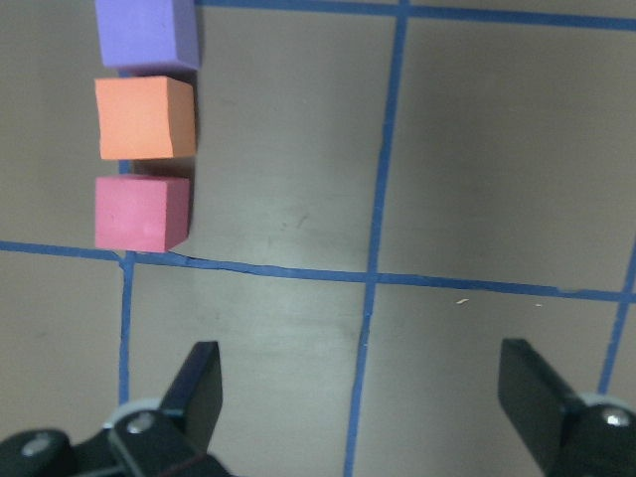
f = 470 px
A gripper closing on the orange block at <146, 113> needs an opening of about 7.5 centimeters.
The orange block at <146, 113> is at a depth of 36.1 centimeters.
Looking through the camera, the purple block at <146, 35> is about 34.6 centimeters away.
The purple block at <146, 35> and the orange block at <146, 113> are 5.7 centimeters apart.
